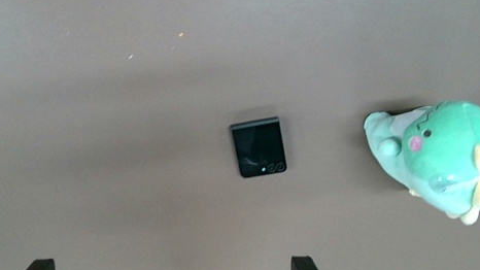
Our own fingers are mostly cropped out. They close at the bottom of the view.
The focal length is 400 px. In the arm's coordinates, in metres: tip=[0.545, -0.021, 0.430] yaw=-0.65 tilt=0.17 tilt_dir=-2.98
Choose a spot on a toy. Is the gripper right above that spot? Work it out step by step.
Toy: at (448, 149)
Where the gripper would land: (225, 90)
Gap right in the picture: about 0.239 m
Gap up in the picture: about -0.034 m
Picture right, in the arm's axes = (cos(yaw), sin(yaw)) = (cos(-0.65), sin(-0.65)) = (0.796, -0.605)
Picture up, in the arm's axes = (-sin(yaw), cos(yaw)) = (0.605, 0.796)
Move = gap right * picture right + gap up * picture up = 0.239 * (0.796, -0.605) + (-0.034) * (0.605, 0.796) = (0.170, -0.172) m
Goal = tip + move = (0.545, -0.021) + (0.170, -0.172) = (0.715, -0.193) m
Distance to move = sqrt(0.170^2 + (-0.172)^2) = 0.242 m
Lined up (within 0.02 m)? 0.242 >= 0.02, so no
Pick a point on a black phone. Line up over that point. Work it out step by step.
Black phone: at (258, 138)
Where the gripper would land: (225, 90)
Gap right in the picture: about 0.049 m
Gap up in the picture: about -0.071 m
Picture right, in the arm's axes = (cos(yaw), sin(yaw)) = (cos(-0.65), sin(-0.65)) = (0.796, -0.605)
Picture up, in the arm's axes = (-sin(yaw), cos(yaw)) = (0.605, 0.796)
Move = gap right * picture right + gap up * picture up = 0.049 * (0.796, -0.605) + (-0.071) * (0.605, 0.796) = (-0.004, -0.086) m
Goal = tip + move = (0.545, -0.021) + (-0.004, -0.086) = (0.541, -0.107) m
Distance to move = sqrt((-0.004)^2 + (-0.086)^2) = 0.086 m
Lined up already (within 0.02 m)? 0.086 >= 0.02, so no
